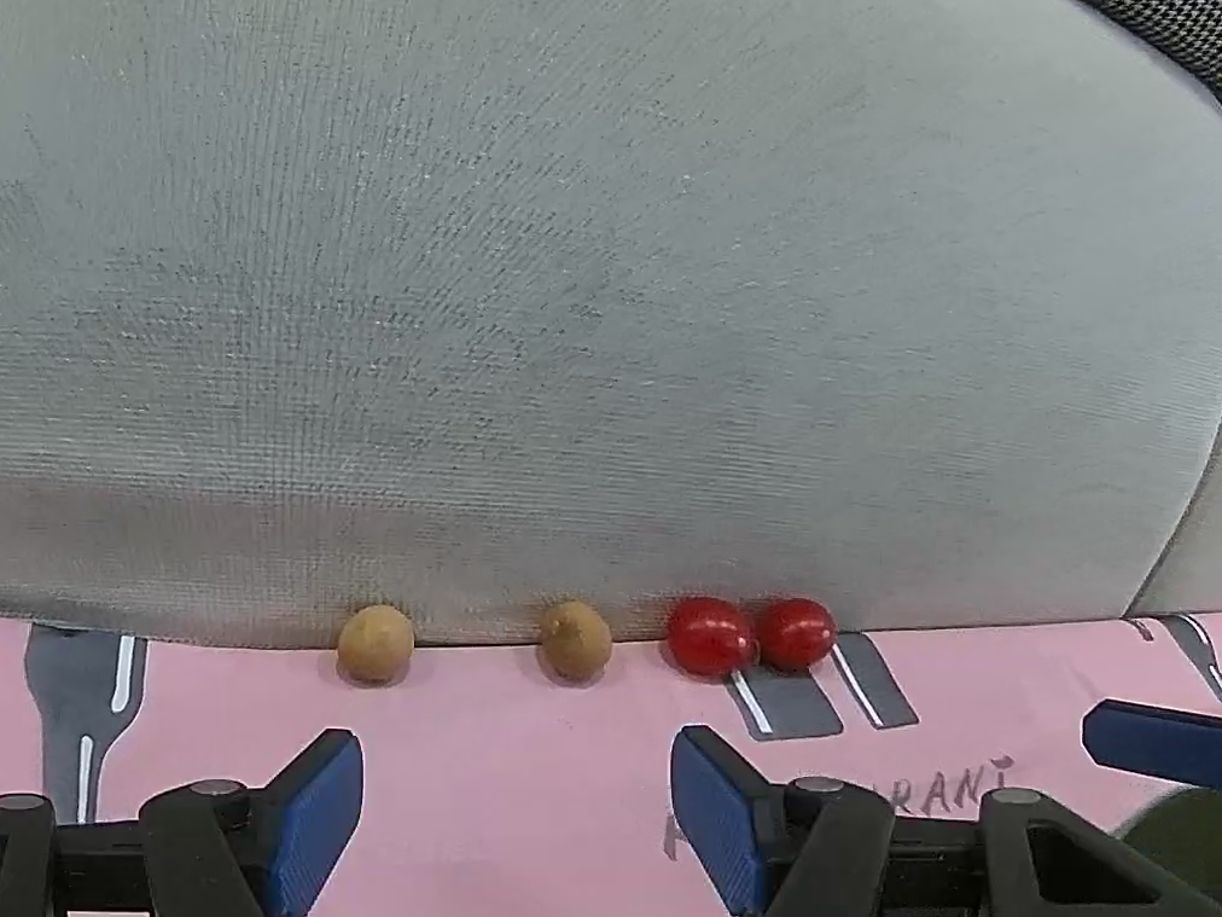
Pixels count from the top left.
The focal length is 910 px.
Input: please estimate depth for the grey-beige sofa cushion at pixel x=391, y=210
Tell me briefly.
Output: About 25.2 centimeters.
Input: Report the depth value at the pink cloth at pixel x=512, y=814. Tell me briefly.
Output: Depth: 28.3 centimeters.
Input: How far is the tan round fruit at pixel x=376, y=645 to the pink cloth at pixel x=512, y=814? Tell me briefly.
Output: About 7.5 centimeters, straight-line.
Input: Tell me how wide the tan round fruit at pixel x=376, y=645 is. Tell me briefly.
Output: roughly 2.8 centimeters
